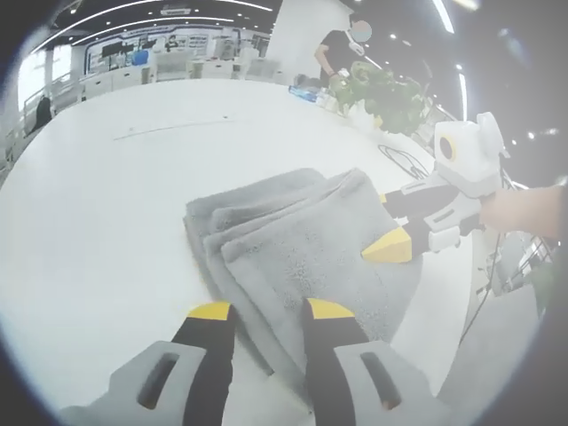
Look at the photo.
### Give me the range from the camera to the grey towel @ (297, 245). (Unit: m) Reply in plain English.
I'd estimate 0.131 metres.

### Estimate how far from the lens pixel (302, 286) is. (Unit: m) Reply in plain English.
0.117 metres, roughly.

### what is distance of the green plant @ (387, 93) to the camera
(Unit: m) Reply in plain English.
Maybe 0.443 metres.

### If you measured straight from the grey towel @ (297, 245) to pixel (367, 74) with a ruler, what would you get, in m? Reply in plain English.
Roughly 0.708 metres in a straight line.

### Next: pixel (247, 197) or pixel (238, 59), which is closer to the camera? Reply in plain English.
It looks like pixel (247, 197) is nearer.

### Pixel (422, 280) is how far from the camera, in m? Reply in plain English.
Looks like 0.193 metres.

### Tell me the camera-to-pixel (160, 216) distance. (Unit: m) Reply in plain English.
About 0.158 metres.

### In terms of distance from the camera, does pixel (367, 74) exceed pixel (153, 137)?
yes

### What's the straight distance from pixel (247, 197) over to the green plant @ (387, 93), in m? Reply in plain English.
My estimate is 0.616 metres.

